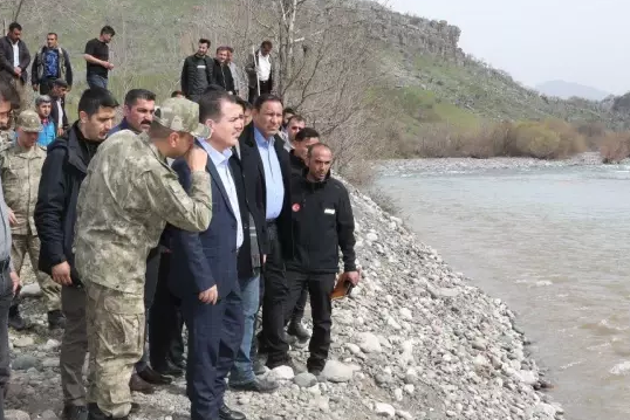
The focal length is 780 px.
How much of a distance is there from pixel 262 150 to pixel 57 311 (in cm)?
235

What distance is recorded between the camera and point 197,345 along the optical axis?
14.7ft

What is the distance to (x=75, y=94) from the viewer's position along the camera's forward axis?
35.5 metres

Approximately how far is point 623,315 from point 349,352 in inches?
285

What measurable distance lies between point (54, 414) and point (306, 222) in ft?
7.71

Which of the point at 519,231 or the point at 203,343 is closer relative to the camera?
the point at 203,343

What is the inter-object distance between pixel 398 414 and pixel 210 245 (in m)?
2.34

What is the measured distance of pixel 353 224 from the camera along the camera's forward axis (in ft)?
20.1

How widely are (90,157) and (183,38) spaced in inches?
998

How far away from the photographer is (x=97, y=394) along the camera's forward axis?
13.7 ft

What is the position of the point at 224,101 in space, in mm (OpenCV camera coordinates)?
(-527, -613, 4540)

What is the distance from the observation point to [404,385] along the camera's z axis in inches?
268

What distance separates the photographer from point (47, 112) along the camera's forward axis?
8178 millimetres

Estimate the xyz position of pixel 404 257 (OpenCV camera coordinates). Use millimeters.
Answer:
(1447, 815, 13092)

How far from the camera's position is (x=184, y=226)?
13.7ft

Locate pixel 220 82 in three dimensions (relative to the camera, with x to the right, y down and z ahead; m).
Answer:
(-1.48, -1.95, 12.32)

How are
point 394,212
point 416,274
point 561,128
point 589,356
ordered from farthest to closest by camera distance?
point 561,128 → point 394,212 → point 416,274 → point 589,356

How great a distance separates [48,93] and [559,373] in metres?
7.46

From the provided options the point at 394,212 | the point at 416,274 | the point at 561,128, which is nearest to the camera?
the point at 416,274

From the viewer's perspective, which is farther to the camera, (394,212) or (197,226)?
(394,212)

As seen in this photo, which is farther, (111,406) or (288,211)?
(288,211)

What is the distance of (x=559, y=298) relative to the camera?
45.0ft

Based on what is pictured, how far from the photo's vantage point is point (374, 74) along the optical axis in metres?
25.9
